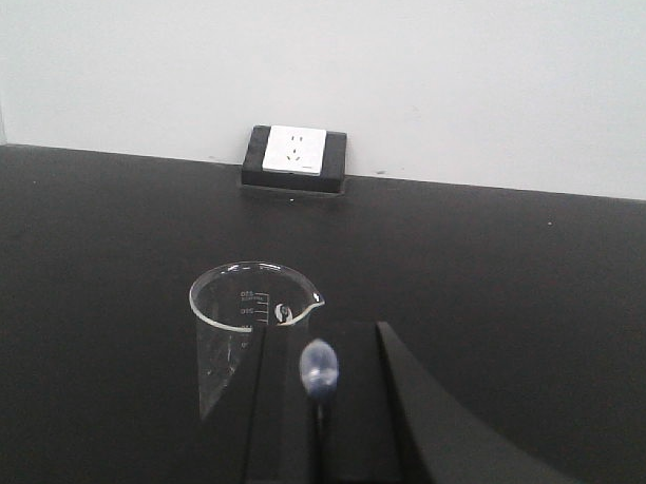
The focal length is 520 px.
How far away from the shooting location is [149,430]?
0.346 metres

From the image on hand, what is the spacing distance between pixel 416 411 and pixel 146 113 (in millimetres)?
835

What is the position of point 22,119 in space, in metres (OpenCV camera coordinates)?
(-0.493, -0.202, 0.854)

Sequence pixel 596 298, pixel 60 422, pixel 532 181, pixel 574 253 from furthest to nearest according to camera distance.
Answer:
pixel 532 181 → pixel 574 253 → pixel 596 298 → pixel 60 422

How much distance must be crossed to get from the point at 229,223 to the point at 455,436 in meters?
0.589

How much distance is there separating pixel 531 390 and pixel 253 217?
38.7cm

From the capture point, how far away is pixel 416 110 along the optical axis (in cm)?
78.7

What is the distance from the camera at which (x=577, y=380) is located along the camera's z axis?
1.379ft

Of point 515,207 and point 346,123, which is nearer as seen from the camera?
point 515,207

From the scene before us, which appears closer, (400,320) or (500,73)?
(400,320)

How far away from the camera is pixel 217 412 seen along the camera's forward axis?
89 mm

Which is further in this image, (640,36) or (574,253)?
(640,36)

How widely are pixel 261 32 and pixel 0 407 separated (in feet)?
1.944

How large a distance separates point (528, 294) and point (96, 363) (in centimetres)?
40.5

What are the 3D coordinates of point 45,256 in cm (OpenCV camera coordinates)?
(-28.8, 1.5, 54.5)

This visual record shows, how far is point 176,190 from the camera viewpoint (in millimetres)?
735

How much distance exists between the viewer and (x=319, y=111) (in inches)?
31.53

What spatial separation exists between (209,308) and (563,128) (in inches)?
25.66

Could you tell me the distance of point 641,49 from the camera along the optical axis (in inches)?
28.29

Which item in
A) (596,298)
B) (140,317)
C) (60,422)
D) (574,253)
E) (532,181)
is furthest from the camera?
(532,181)

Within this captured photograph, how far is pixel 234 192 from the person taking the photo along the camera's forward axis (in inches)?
29.27

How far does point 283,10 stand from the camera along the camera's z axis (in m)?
0.738

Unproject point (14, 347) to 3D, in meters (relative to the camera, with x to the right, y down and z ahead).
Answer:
(-0.241, 0.082, 0.413)
